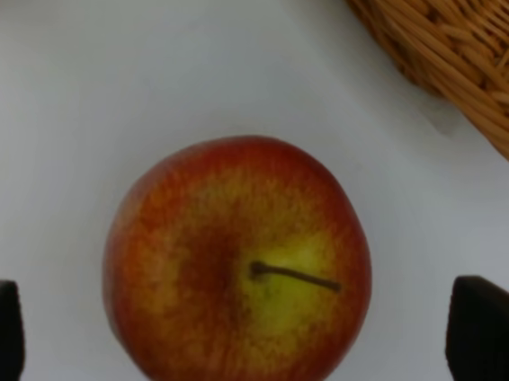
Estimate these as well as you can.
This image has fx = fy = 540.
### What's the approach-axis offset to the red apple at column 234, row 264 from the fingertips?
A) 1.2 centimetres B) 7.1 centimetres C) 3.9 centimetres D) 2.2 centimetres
D)

